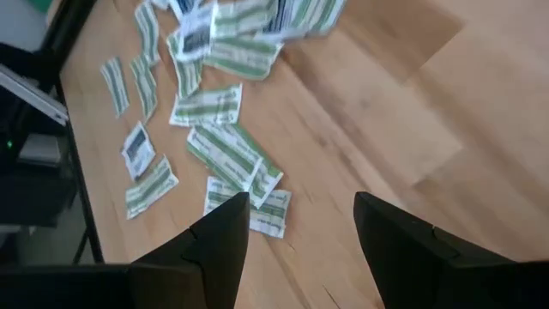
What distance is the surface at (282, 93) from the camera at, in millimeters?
Its depth is about 211 millimeters.
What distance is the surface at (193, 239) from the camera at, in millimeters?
Its depth is about 67 millimeters.
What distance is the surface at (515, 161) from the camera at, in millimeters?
Its depth is about 130 millimeters.
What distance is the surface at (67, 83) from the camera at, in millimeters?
Its depth is about 464 millimeters.
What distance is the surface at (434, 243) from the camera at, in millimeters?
Its depth is about 65 millimeters.
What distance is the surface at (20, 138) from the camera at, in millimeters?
Its depth is about 545 millimeters.
